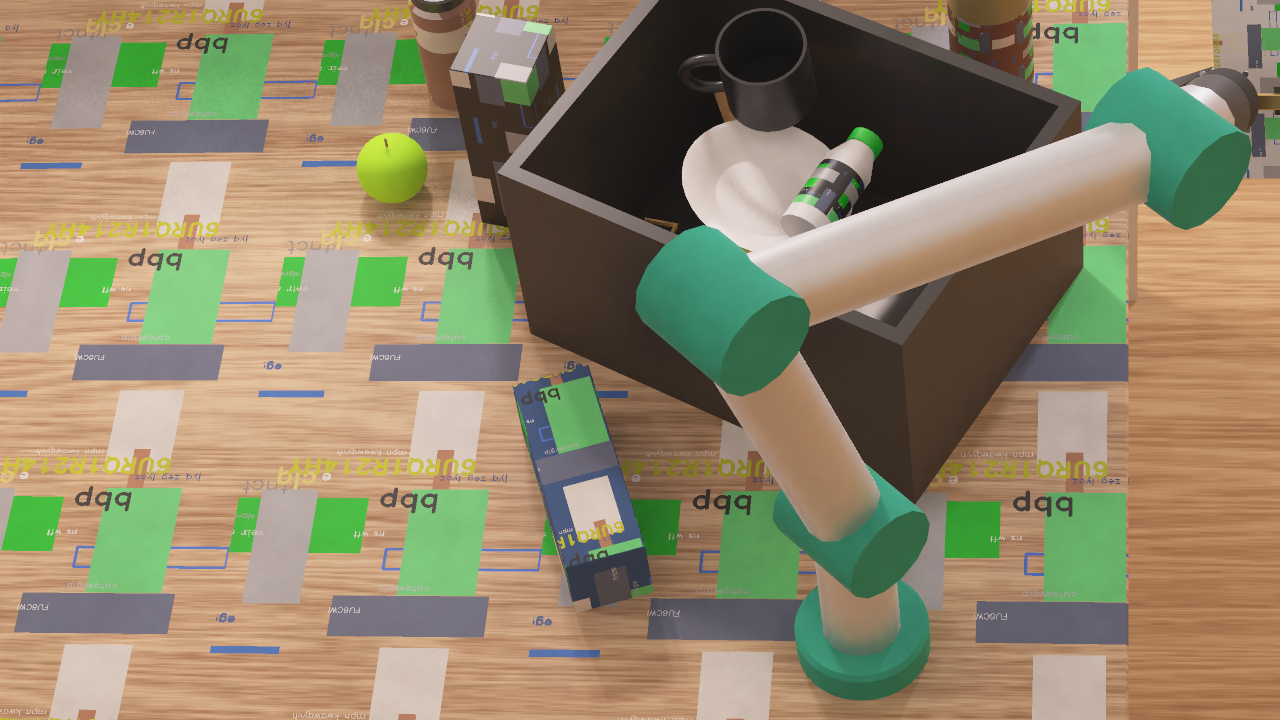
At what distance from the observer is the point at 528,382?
3.10 metres

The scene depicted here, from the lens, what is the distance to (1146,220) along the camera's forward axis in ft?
13.68

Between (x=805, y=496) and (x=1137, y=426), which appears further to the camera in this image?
(x=1137, y=426)

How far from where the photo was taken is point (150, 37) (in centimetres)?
351.1

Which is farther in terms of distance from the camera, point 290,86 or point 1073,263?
point 290,86

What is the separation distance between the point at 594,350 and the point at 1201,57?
1390 millimetres

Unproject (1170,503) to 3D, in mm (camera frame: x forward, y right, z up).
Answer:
(3916, 581, -157)

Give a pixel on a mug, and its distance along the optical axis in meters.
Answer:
(760, 70), 3.170 meters

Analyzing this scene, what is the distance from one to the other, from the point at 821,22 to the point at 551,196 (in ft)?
0.99

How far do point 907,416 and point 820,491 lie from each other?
0.26 m

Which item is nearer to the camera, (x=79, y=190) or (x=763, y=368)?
(x=763, y=368)

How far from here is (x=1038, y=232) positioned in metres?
2.59

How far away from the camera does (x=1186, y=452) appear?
12.980ft

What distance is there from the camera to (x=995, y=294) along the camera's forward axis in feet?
9.96

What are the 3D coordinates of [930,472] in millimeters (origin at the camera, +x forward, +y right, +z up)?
(3066, 249, -96)

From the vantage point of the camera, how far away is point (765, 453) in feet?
8.77

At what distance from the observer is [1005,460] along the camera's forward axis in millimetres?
3082

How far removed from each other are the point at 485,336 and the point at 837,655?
498mm
